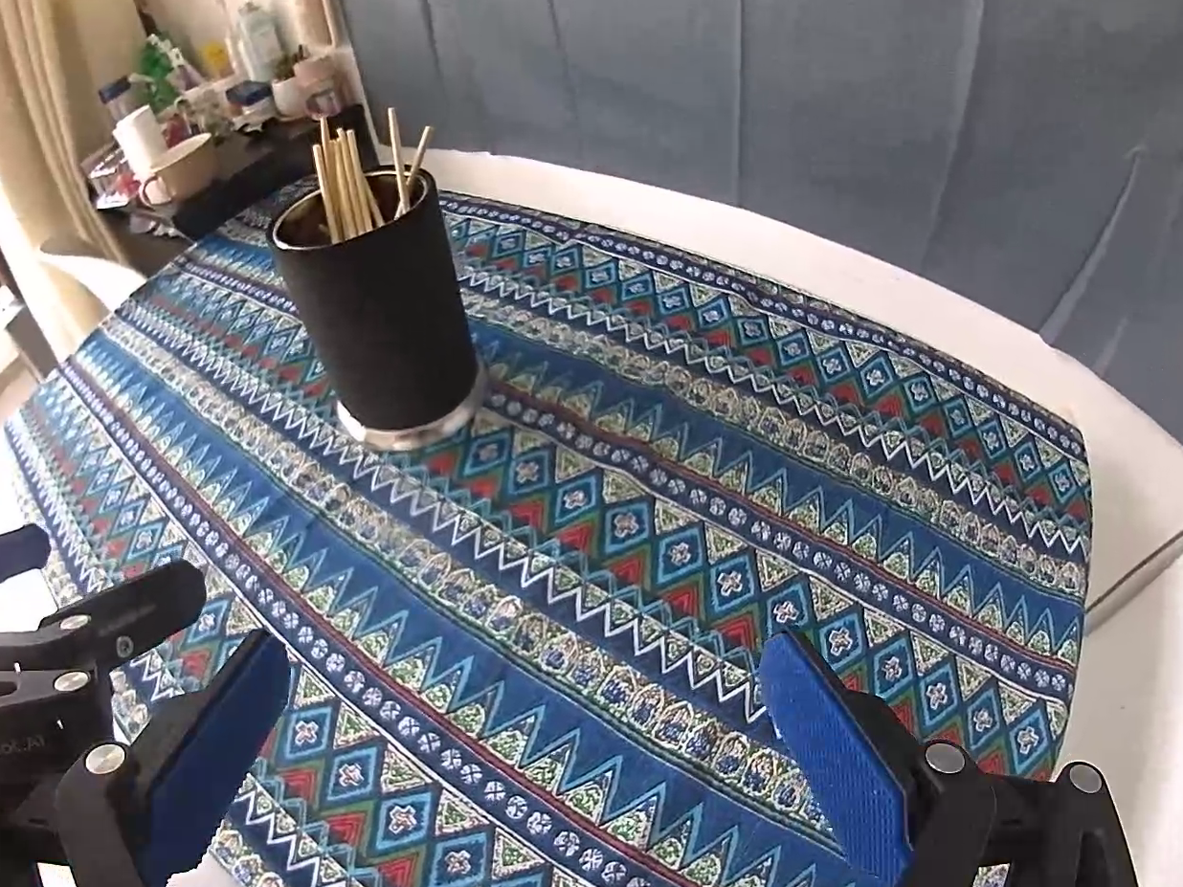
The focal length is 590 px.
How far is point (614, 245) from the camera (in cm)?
52.1
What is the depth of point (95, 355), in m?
0.580
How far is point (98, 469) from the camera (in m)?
0.454
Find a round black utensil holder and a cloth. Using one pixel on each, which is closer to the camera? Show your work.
Round black utensil holder: pixel (377, 298), depth ≈ 32.1 cm
Cloth: pixel (526, 794), depth ≈ 26.5 cm
Comparison: 26.5 < 32.1
Closer: cloth
